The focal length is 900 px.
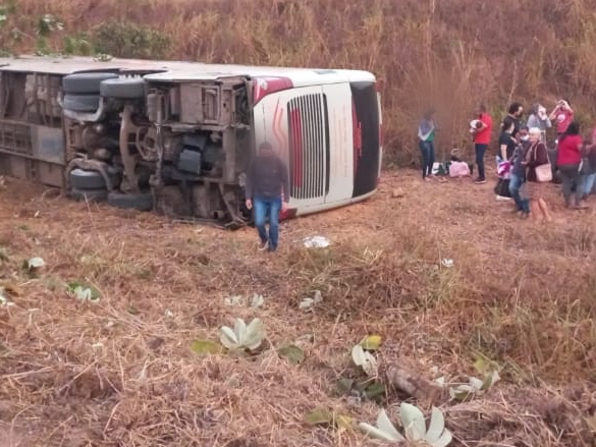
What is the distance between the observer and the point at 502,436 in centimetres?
373

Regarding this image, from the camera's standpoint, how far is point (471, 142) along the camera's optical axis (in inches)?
578

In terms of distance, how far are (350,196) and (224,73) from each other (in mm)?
2100

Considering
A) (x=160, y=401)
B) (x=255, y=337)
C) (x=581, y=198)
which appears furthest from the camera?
(x=581, y=198)

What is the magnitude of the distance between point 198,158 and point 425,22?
9.57 m

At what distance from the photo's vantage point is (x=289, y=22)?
1830cm

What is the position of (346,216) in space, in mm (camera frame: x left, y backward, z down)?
(-563, -10257, -84)

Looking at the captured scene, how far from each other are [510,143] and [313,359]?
7.71 meters

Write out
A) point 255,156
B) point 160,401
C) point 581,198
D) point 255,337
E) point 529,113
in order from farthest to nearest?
point 529,113, point 581,198, point 255,156, point 255,337, point 160,401

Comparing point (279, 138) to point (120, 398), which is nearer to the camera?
point (120, 398)

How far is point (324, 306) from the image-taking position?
604cm

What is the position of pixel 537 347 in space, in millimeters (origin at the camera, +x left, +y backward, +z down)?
(-1392, -5199, 721)

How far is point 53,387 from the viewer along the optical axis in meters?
4.00

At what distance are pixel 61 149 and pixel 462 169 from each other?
19.6 ft

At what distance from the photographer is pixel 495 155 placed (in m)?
14.6

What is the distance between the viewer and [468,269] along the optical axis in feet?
21.7

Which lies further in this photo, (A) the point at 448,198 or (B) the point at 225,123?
(A) the point at 448,198

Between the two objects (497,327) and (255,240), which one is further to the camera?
(255,240)

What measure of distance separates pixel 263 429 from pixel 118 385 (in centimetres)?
74

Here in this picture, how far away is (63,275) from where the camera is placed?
6.44 m

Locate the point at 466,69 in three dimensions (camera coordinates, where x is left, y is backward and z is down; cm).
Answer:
(-303, -1598, -277)

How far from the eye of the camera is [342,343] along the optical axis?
17.1ft

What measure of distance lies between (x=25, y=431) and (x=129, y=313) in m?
1.79
